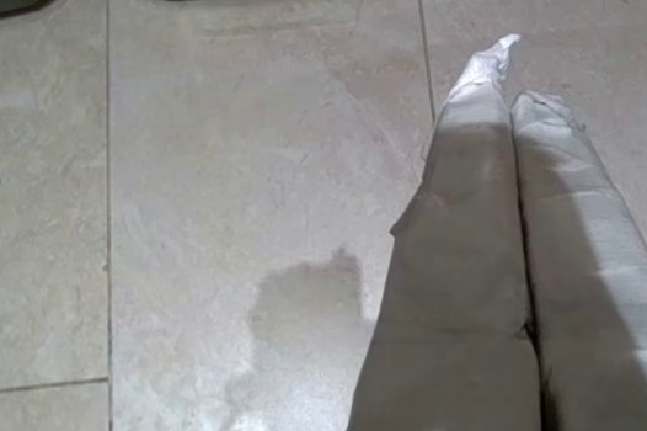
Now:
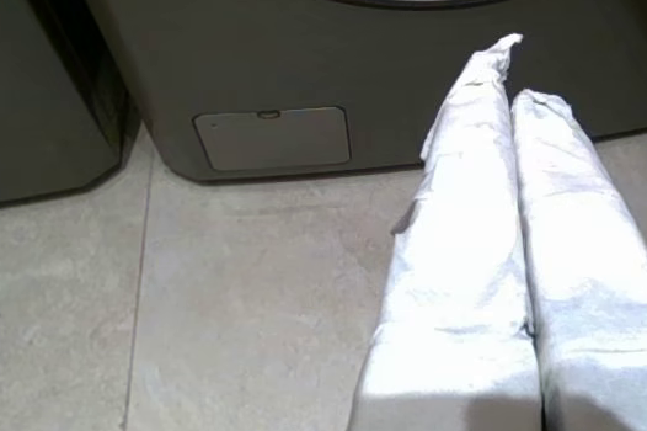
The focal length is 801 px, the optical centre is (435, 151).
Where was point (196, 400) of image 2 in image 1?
[181, 241]
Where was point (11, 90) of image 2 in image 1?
out of view
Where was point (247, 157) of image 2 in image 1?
out of view
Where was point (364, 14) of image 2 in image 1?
out of view
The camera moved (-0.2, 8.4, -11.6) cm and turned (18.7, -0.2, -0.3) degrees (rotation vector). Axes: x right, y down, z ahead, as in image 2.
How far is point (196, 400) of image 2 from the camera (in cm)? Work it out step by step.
In image 1: (181, 241)
Lens distortion: small
With the camera's turn undone = (181, 241) rotated by (-18.7, 0.2, 0.3) degrees = (158, 525)
Disparity in y = 525 - 400 = 125 px
Pixels from centre = 525 - 151 = 374 px
Depth = (focal length * move down - pixels from centre * move ahead) / disparity = (801 * 8.4 - 374 * (-11.6)) / 125 = (6728.4 - (-4338.4)) / 125 = 11066.8 / 125 = 88.5 cm
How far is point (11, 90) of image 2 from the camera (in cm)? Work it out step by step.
In image 1: out of view, so can't triangulate
Depth by eye ≈ 83.6 cm
